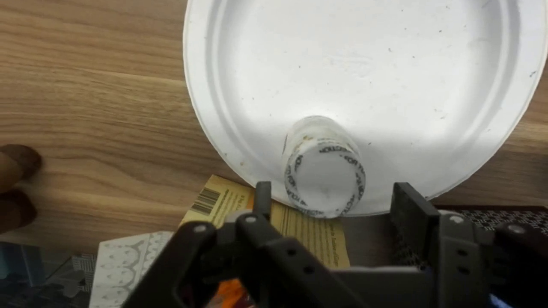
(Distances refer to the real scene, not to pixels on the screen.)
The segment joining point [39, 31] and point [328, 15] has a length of 205 mm.
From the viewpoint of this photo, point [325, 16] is 205 mm away.
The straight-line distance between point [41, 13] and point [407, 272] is 276 mm.
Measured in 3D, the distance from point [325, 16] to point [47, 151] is 244 mm.
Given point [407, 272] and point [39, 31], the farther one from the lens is point [39, 31].
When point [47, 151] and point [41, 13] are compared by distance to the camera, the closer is point [41, 13].
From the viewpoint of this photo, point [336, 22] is 206 mm away.
